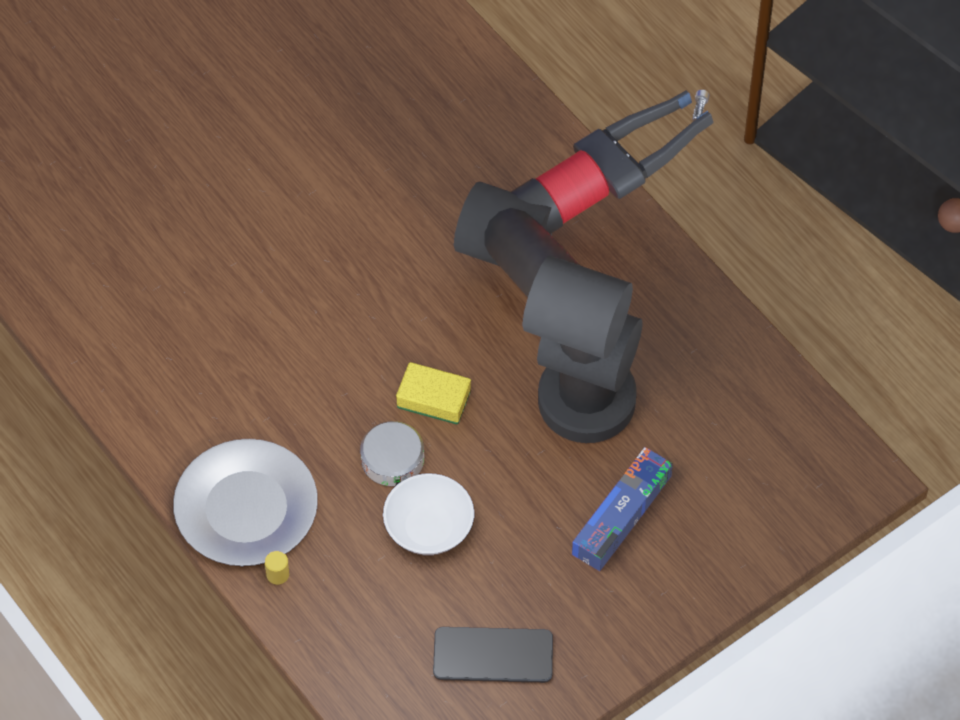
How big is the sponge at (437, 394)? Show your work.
Actual size ≈ 9.3 cm
Edge pixels: (401, 384), (466, 402)
Size in pixels = √((466 − 401)² + (402 − 384)²) = 67 px
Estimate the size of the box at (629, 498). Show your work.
Actual size ≈ 17.9 cm
Edge pixels: (583, 560), (661, 457)
Size in pixels = √((661 − 583)² + (560 − 457)²) = 129 px
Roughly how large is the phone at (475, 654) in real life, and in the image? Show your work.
Actual size ≈ 15.3 cm
Edge pixels: (434, 653), (552, 656)
Size in pixels = √((552 − 434)² + (656 − 653)²) = 118 px
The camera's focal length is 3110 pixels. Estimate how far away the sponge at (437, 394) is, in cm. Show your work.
Distance = focal length × actual size ÷ size in pixels = 3110 × 9.3 ÷ 67 = 431.7 cm
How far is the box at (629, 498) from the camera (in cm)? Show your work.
Distance = focal length × actual size ÷ size in pixels = 3110 × 17.9 ÷ 129 = 431.5 cm
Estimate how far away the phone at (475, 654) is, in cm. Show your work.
Distance = focal length × actual size ÷ size in pixels = 3110 × 15.3 ÷ 118 = 403.2 cm
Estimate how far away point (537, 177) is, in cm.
425.0
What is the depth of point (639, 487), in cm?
411.5
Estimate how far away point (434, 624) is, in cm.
405.2
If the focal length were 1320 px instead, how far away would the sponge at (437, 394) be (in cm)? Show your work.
Distance = focal length × actual size ÷ size in pixels = 1320 × 9.3 ÷ 67 = 183.2 cm
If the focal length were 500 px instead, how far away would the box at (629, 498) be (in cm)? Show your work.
Distance = focal length × actual size ÷ size in pixels = 500 × 17.9 ÷ 129 = 69.4 cm
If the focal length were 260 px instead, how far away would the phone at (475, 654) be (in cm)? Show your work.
Distance = focal length × actual size ÷ size in pixels = 260 × 15.3 ÷ 118 = 33.7 cm
